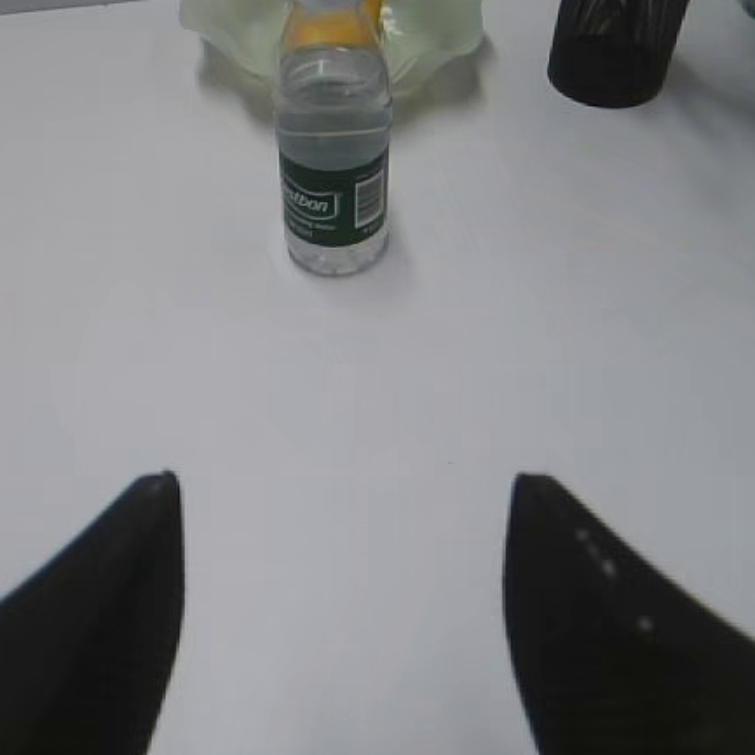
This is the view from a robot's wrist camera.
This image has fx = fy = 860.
| the bottle distance (gripper tips) (centimetres) | 30.6 |
